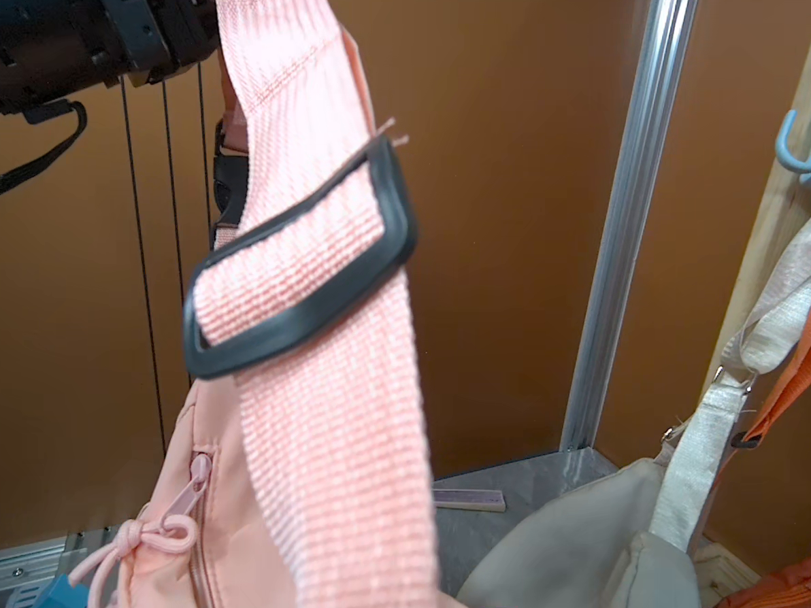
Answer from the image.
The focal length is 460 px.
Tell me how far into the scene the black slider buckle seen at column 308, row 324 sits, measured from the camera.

6.9 centimetres

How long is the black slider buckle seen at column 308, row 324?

4.5 centimetres

